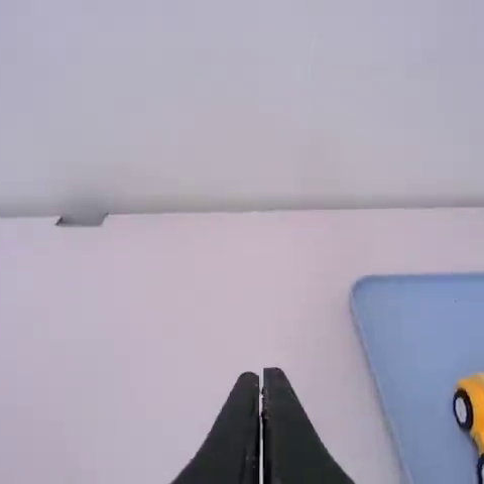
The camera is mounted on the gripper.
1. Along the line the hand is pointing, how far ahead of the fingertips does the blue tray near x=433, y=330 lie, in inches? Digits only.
9.4
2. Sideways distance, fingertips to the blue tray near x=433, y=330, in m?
right 0.166
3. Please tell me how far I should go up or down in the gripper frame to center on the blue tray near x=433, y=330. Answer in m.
down 0.167
